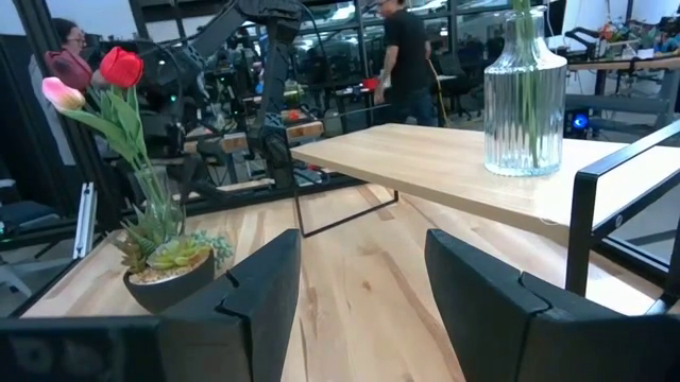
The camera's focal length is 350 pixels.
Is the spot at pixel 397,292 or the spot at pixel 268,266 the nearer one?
spot at pixel 268,266

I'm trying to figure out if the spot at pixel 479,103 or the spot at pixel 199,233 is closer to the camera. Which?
spot at pixel 199,233

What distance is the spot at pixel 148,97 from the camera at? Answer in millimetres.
574

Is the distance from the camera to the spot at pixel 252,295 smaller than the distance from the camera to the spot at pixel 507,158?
yes

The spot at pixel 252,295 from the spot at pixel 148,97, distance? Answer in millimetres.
615

